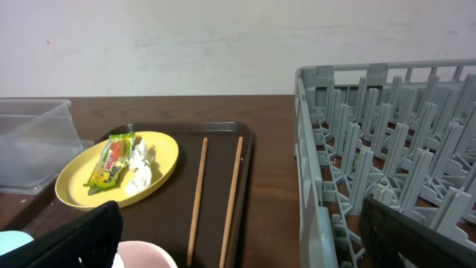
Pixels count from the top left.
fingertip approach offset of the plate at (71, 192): 21.3 centimetres
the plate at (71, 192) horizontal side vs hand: Left
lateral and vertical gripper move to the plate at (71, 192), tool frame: 24.5 centimetres to the left; 15.7 centimetres down
